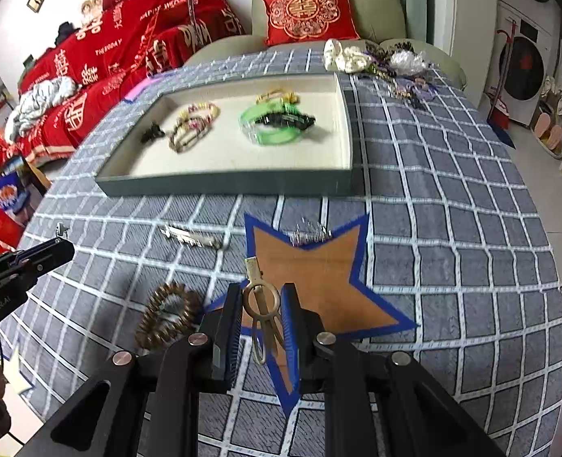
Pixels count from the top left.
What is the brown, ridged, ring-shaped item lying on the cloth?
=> It looks like a coiled spiral hair tie.
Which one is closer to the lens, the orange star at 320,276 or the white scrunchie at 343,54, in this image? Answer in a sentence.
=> Weighing the orange star at 320,276 against the white scrunchie at 343,54 for camera distance, the nearer is the orange star.
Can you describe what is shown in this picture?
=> A black gripper is over a table with a grey checked cloth, where hair clips and a coiled band lie near a star shape and a shallow tray of accessories, with red-covered seating and a washing machine behind.
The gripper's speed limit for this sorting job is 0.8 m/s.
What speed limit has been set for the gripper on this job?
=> The gripper's speed limit is 0.8 m/s.
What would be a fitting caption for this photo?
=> A robot gripper reaches over a checked tablecloth scattered with hair accessories.
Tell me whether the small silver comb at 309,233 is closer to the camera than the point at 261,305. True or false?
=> False
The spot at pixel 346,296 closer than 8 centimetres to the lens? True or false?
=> False
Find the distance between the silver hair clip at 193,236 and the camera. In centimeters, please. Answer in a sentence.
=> The camera is separated from the silver hair clip at 193,236 by 20.7 centimetres.
